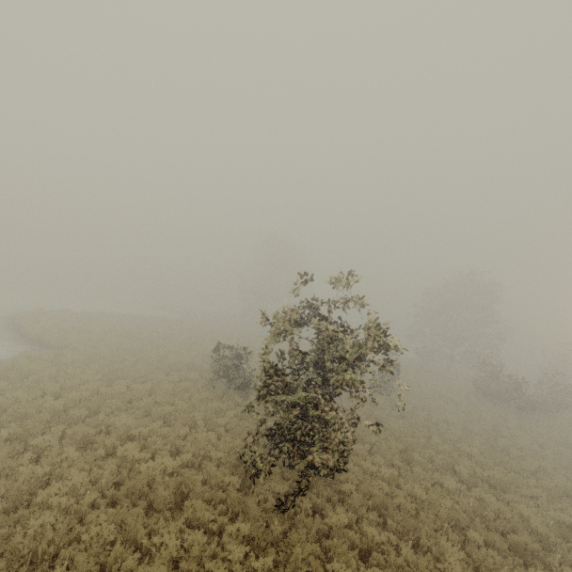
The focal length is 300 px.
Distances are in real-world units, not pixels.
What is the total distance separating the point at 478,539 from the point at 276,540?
19.5 ft

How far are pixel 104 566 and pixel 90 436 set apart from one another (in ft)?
16.8

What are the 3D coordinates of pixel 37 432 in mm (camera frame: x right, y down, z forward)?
(-8245, 4892, 9774)

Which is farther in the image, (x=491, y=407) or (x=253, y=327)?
(x=253, y=327)

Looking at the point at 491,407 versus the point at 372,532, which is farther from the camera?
the point at 491,407

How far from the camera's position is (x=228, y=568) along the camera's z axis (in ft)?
20.8

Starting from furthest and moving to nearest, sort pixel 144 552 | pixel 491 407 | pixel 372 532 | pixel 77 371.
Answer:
pixel 491 407, pixel 77 371, pixel 372 532, pixel 144 552

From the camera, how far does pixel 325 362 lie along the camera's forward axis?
27.6 feet

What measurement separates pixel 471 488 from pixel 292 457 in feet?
29.7

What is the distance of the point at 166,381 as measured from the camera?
1630cm

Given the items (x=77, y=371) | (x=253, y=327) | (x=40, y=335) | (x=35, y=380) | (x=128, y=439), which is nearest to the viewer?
(x=128, y=439)

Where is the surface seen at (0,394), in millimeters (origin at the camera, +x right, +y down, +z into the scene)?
(-11884, 4580, 12300)

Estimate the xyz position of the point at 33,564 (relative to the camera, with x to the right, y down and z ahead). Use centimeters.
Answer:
(-500, 555, 578)

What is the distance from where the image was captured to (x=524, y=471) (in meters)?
14.0

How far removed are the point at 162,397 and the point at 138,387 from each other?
1450mm

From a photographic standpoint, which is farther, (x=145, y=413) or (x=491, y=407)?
(x=491, y=407)

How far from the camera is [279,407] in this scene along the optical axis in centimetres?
876

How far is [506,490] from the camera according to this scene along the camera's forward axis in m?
11.8

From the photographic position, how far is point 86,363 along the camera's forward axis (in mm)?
17018

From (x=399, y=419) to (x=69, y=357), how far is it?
1990cm

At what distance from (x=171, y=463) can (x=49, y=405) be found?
238 inches
